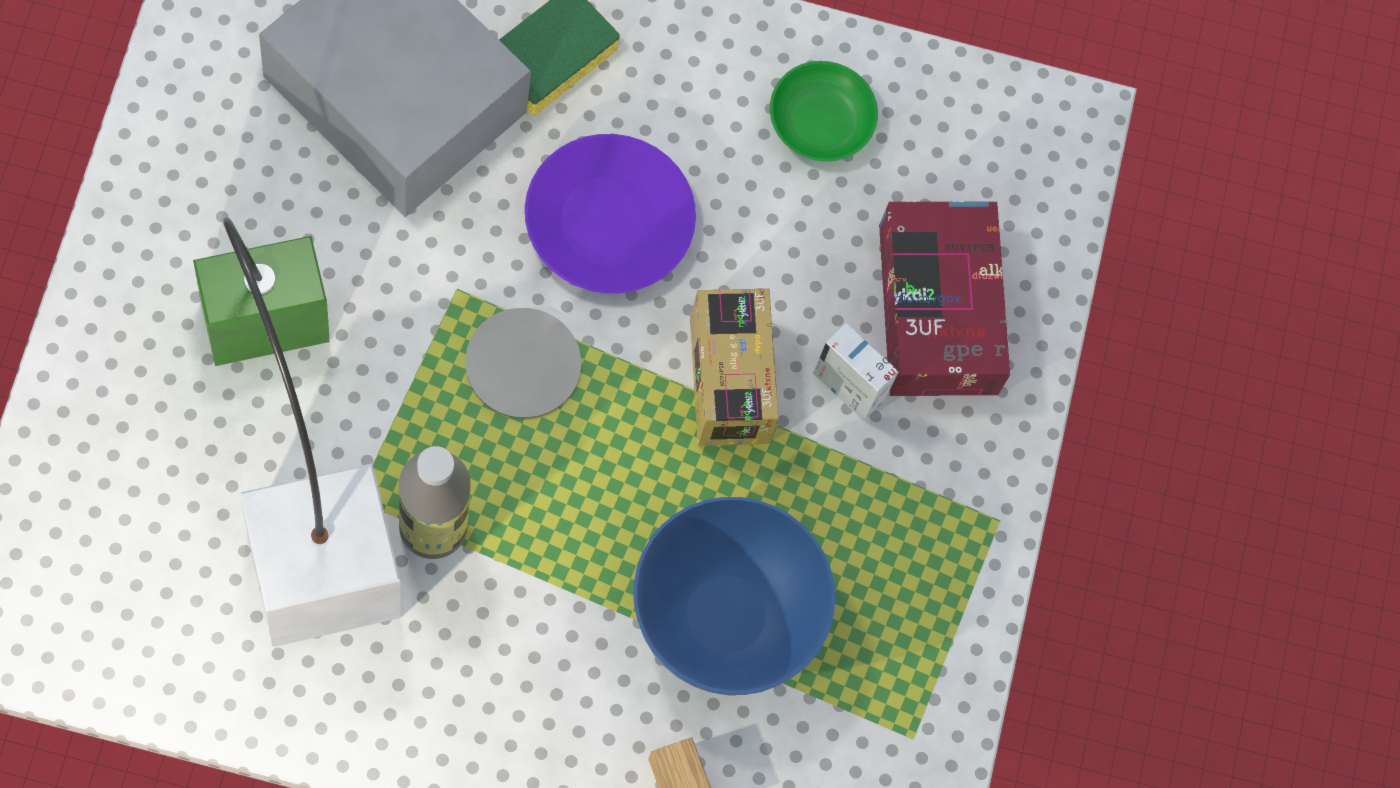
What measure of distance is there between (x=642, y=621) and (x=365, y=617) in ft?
0.783

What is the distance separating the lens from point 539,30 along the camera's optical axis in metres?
2.735

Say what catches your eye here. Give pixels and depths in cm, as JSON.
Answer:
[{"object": "box", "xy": [397, 86], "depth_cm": 263.7}]

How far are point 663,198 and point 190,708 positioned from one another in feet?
2.071

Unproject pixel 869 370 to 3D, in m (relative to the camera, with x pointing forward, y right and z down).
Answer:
(2.603, 0.149, -0.021)

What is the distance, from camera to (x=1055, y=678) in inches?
136.18

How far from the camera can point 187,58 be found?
2727 mm

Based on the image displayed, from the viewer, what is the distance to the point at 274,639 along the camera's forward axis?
2535mm

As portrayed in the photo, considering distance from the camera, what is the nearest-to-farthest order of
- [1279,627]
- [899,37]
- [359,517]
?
[359,517] → [899,37] → [1279,627]

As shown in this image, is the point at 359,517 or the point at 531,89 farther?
the point at 531,89

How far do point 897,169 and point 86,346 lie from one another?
0.761 metres

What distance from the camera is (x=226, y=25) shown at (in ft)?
8.993

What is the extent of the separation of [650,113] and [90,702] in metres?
0.744

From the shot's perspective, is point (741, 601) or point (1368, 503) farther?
point (1368, 503)

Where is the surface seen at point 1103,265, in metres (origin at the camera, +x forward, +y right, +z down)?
(3.630, 0.496, -0.158)

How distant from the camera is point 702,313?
8.586 feet

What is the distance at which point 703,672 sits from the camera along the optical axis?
2.572 m

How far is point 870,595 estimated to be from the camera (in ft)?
8.622
